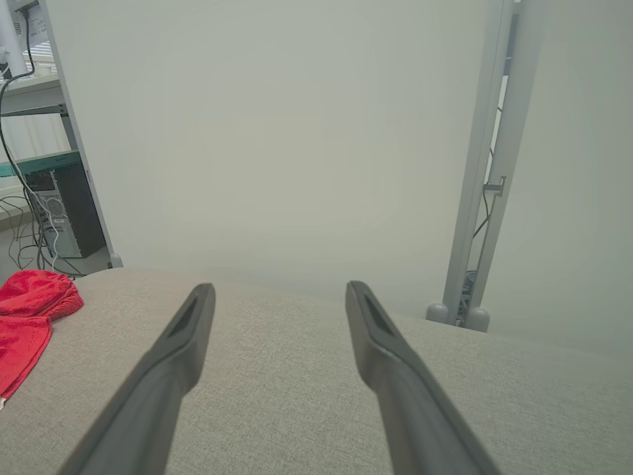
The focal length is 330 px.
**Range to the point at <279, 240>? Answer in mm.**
about 781 millimetres

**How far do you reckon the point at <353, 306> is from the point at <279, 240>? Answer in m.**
about 0.687 metres

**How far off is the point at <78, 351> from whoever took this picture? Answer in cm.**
about 34.7 centimetres

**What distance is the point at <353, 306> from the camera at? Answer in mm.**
about 102 millimetres

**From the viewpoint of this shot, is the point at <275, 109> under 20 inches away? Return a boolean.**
false

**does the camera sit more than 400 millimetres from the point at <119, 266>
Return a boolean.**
true

